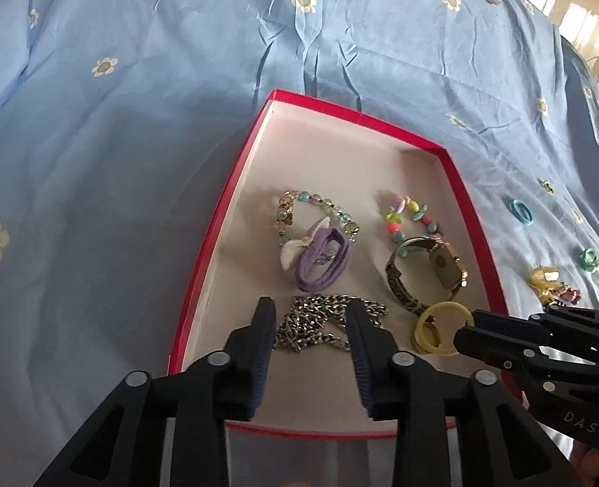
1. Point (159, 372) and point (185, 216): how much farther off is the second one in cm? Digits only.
5.9
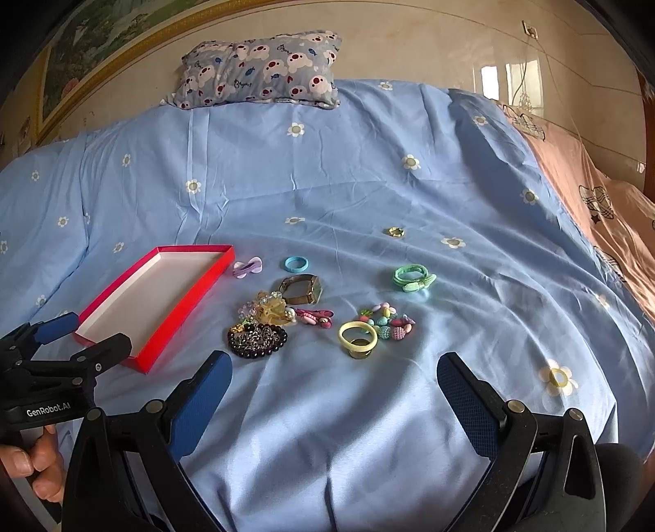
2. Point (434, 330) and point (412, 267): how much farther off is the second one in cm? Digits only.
7.4
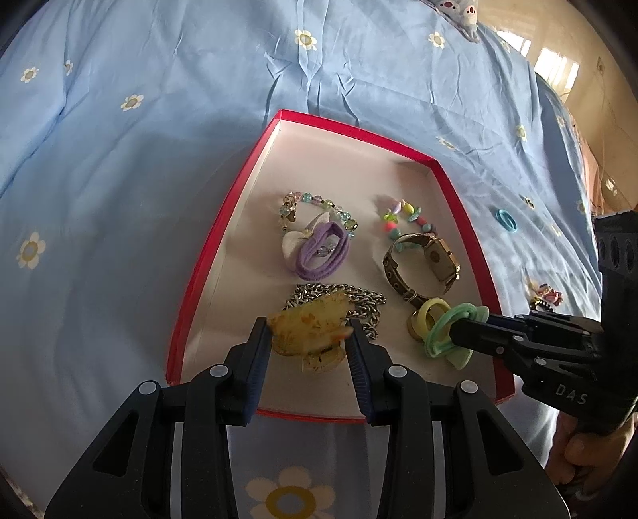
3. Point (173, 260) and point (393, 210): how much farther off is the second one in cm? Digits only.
6.8
